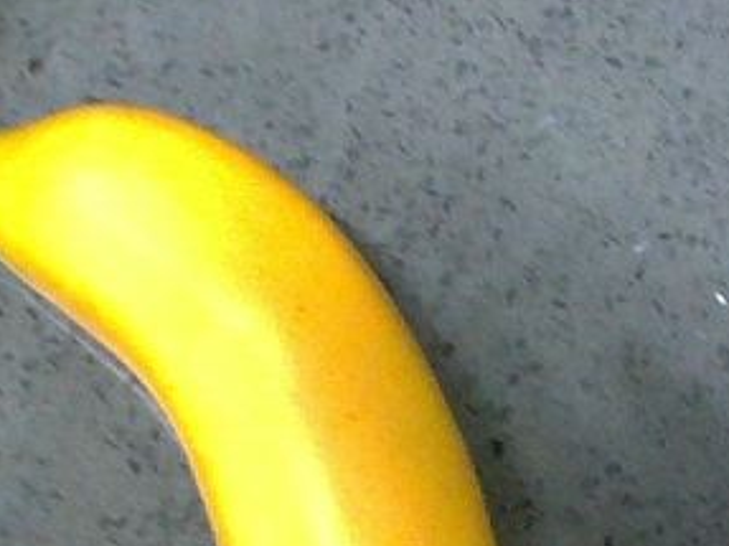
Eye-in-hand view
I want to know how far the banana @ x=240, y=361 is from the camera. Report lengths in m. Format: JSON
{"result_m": 0.131}

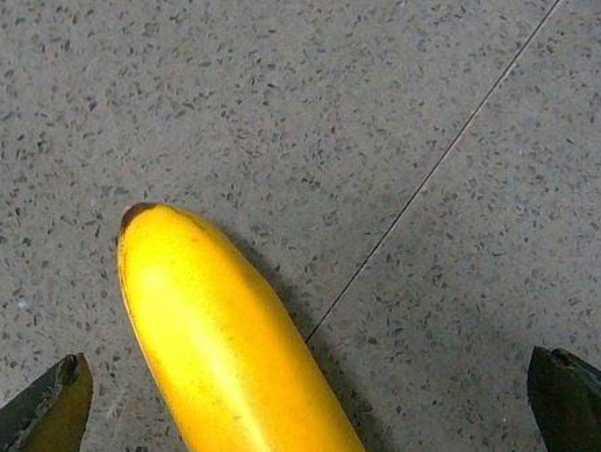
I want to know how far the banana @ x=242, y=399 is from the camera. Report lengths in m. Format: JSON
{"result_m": 0.116}

